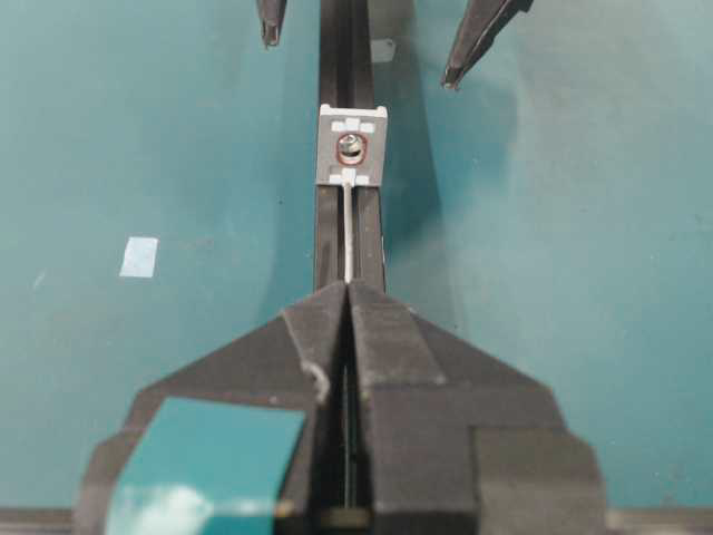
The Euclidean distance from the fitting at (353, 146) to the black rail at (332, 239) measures 1.1 inches.
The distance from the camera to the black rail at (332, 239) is 8.1 inches.
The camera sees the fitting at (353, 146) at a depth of 8.3 inches.
